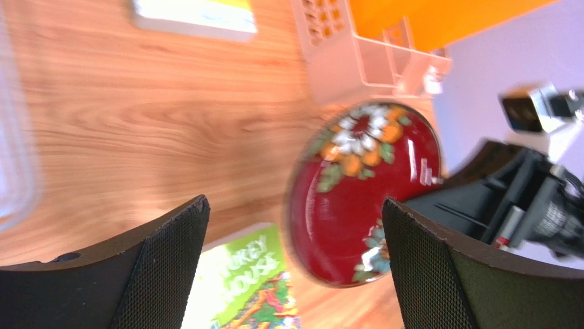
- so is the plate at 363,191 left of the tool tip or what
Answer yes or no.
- no
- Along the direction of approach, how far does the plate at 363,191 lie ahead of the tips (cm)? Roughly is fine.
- Around 6 cm to go.
